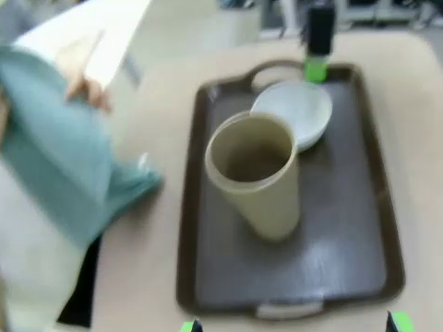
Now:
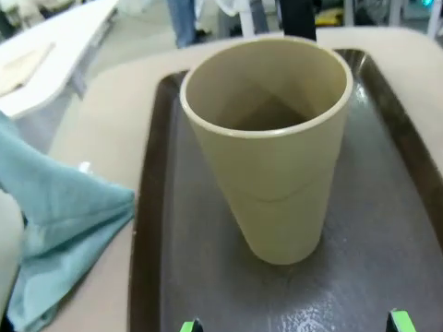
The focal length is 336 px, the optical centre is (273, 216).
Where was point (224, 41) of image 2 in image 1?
[250, 47]
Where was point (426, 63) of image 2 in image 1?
[415, 73]
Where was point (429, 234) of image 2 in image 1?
[374, 223]
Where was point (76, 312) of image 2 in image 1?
[142, 259]
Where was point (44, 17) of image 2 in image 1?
out of view
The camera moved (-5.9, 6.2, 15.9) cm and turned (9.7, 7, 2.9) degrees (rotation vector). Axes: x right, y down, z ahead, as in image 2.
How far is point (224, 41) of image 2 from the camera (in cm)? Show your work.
In image 1: (250, 47)
Lens distortion: too large to triangulate
Depth ≈ 50.8 cm
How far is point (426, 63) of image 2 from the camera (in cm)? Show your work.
In image 1: (415, 73)
Lens distortion: too large to triangulate
Depth ≈ 44.8 cm
